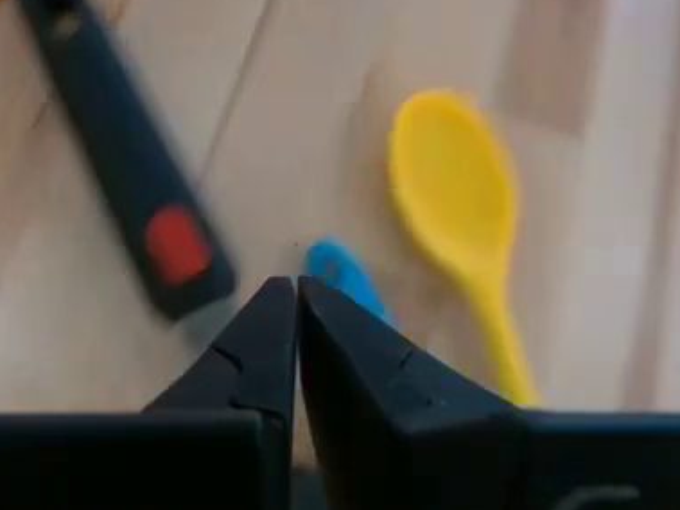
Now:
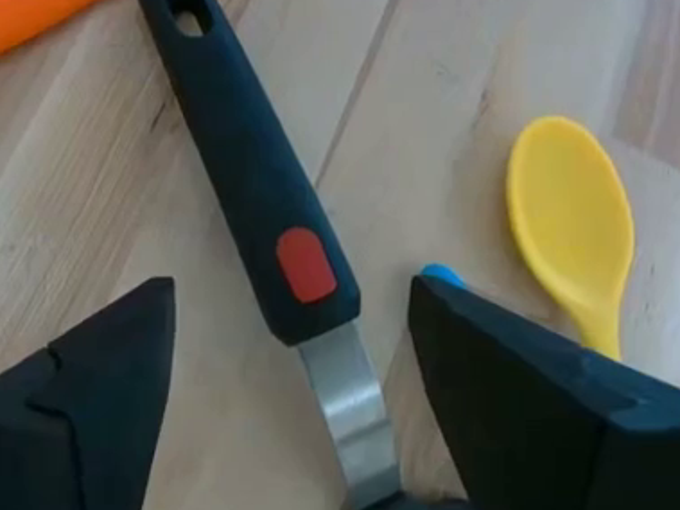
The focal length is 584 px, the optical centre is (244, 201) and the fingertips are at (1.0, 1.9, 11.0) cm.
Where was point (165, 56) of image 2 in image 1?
[46, 54]
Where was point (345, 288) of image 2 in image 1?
[219, 264]
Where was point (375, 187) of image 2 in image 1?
[263, 169]
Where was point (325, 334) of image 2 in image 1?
[206, 307]
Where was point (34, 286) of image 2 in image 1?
out of view
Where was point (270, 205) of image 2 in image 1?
[140, 192]
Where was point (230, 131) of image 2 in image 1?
[104, 120]
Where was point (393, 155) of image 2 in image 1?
[280, 136]
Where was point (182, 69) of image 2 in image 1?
[57, 63]
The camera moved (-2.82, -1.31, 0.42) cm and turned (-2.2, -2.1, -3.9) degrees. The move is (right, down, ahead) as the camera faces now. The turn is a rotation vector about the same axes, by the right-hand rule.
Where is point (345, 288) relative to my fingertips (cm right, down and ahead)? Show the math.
Same point in image 1: (219, 264)
Lens distortion: small
With the camera's turn undone = (219, 264) rotated by (2.2, 2.1, 3.9) degrees = (237, 240)
Disparity in x = 237 - 345 = -108 px
Pixels from centre = 237 - 244 = -7 px
Depth = (focal length * move right - pixels from centre * move ahead) / disparity = (584 * (-2.82) - (-7) * 0.42) / (-108) = (-1646.88 - (-2.94)) / (-108) = -1643.94 / (-108) = 15.2 cm
Right of the camera = (x - centre x) * depth / focal length = (345 - 244) * 15.2 / 584 = 2.6 cm
Down from the camera = (y - centre y) * depth / focal length = (288 - 201) * 15.2 / 584 = 2.3 cm
From the fingertips = (right, down, depth) - fingertips = (2.6, 2.3, 15.2) - (1.0, 1.9, 11.0) = (1.6, 0.4, 4.2) cm
Between the fingers? no
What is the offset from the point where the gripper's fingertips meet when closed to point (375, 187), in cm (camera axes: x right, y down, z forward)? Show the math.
Same point in image 1: (263, 169)
Lens distortion: small
With the camera's turn undone = (263, 169) rotated by (2.2, 2.1, 3.9) degrees = (287, 148)
Disparity in x = 287 - 375 = -88 px
Pixels from centre = 287 - 244 = 43 px
Depth = (focal length * move right - pixels from centre * move ahead) / disparity = (584 * (-2.82) - 43 * 0.42) / (-88) = (-1646.88 - 18.06) / (-88) = -1664.94 / (-88) = 18.9 cm
Right of the camera = (x - centre x) * depth / focal length = (375 - 244) * 18.9 / 584 = 4.2 cm
Down from the camera = (y - centre y) * depth / focal length = (187 - 201) * 18.9 / 584 = -0.5 cm
From the fingertips = (right, down, depth) - fingertips = (4.2, -0.5, 18.9) - (1.0, 1.9, 11.0) = (3.2, -2.4, 7.9) cm
Between the fingers? no
